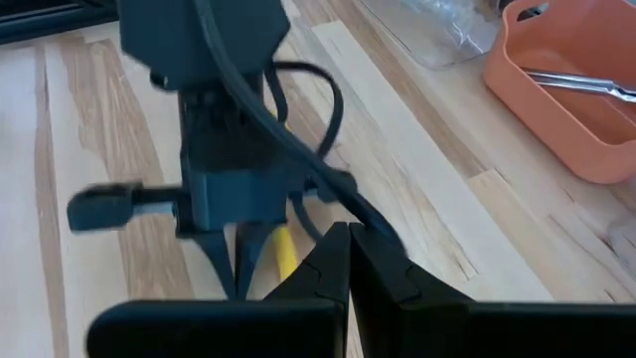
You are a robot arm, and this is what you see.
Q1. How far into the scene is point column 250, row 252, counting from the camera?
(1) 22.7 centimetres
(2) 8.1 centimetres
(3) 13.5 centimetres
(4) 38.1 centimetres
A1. 1

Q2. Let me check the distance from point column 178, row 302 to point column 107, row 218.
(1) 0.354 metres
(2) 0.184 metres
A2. 2

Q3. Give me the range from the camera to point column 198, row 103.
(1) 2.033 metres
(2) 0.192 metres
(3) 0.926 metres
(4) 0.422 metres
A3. 2

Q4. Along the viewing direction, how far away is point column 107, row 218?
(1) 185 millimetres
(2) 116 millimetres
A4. 1

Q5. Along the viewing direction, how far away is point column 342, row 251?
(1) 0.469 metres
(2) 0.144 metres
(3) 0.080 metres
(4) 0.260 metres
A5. 3

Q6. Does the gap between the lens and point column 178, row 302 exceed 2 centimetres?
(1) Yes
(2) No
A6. 1

